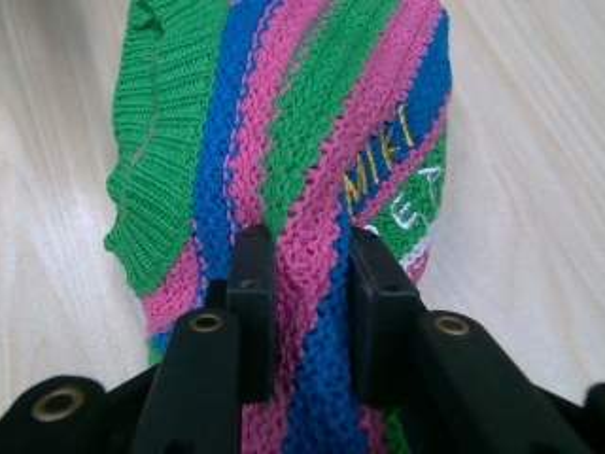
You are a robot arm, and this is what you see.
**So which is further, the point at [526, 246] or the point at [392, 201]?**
point at [526, 246]

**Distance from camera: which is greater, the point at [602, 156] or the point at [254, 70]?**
point at [602, 156]

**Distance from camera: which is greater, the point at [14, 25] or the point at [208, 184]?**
point at [14, 25]

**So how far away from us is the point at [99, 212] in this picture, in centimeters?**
16.1

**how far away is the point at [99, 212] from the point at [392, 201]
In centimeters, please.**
11.9

